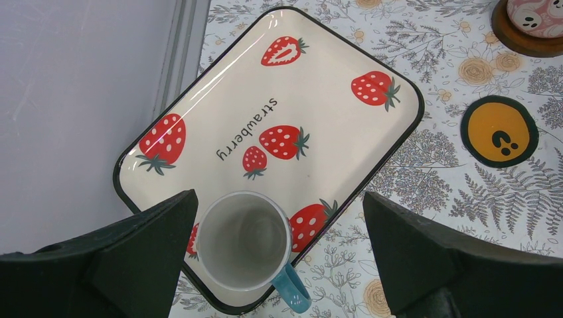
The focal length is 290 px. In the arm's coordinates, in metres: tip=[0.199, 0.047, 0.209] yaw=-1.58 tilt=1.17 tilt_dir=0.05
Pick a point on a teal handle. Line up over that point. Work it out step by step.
Teal handle: at (288, 284)
Going straight down, the gripper lands at: (304, 226)
Error right in the image ≈ -0.009 m
Error up in the image ≈ -0.055 m
Image right, in the arm's axes = (cos(yaw), sin(yaw)) = (cos(-1.58), sin(-1.58)) = (-0.009, -1.000)
Image up, in the arm's axes = (-sin(yaw), cos(yaw)) = (1.000, -0.009)
Move = error right × image right + error up × image up = -0.009 × (-0.009, -1.000) + (-0.055) × (1.000, -0.009) = (-0.055, 0.009) m
Goal = tip + move = (0.199, 0.047) + (-0.055, 0.009) = (0.144, 0.056) m
Distance to move = √((-0.055)² + 0.009²) = 0.056 m
Lined up already (within 0.02 m)? 0.056 ≥ 0.02, so no
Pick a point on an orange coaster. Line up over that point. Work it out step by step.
Orange coaster: at (499, 129)
Going straight down, the gripper lands at: (304, 226)
Error right in the image ≈ 0.234 m
Error up in the image ≈ 0.110 m
Image right, in the arm's axes = (cos(yaw), sin(yaw)) = (cos(-1.58), sin(-1.58)) = (-0.009, -1.000)
Image up, in the arm's axes = (-sin(yaw), cos(yaw)) = (1.000, -0.009)
Move = error right × image right + error up × image up = 0.234 × (-0.009, -1.000) + 0.110 × (1.000, -0.009) = (0.108, -0.235) m
Goal = tip + move = (0.199, 0.047) + (0.108, -0.235) = (0.307, -0.188) m
Distance to move = √(0.108² + (-0.235)²) = 0.259 m
Lined up already (within 0.02 m)? 0.259 ≥ 0.02, so no
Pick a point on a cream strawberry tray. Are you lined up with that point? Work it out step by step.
Cream strawberry tray: at (286, 126)
Going straight down, the gripper lands at: (304, 226)
Error right in the image ≈ -0.021 m
Error up in the image ≈ 0.129 m
Image right, in the arm's axes = (cos(yaw), sin(yaw)) = (cos(-1.58), sin(-1.58)) = (-0.009, -1.000)
Image up, in the arm's axes = (-sin(yaw), cos(yaw)) = (1.000, -0.009)
Move = error right × image right + error up × image up = -0.021 × (-0.009, -1.000) + 0.129 × (1.000, -0.009) = (0.129, 0.020) m
Goal = tip + move = (0.199, 0.047) + (0.129, 0.020) = (0.328, 0.067) m
Distance to move = √(0.129² + 0.020²) = 0.131 m
Lined up (within 0.02 m)? 0.131 ≥ 0.02, so no
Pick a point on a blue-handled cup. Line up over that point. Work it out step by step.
Blue-handled cup: at (243, 244)
Going straight down, the gripper lands at: (304, 226)
Error right in the image ≈ -0.072 m
Error up in the image ≈ -0.021 m
Image right, in the arm's axes = (cos(yaw), sin(yaw)) = (cos(-1.58), sin(-1.58)) = (-0.009, -1.000)
Image up, in the arm's axes = (-sin(yaw), cos(yaw)) = (1.000, -0.009)
Move = error right × image right + error up × image up = -0.072 × (-0.009, -1.000) + (-0.021) × (1.000, -0.009) = (-0.020, 0.072) m
Goal = tip + move = (0.199, 0.047) + (-0.020, 0.072) = (0.179, 0.119) m
Distance to move = √((-0.020)² + 0.072²) = 0.075 m
Lined up already (within 0.02 m)? 0.075 ≥ 0.02, so no
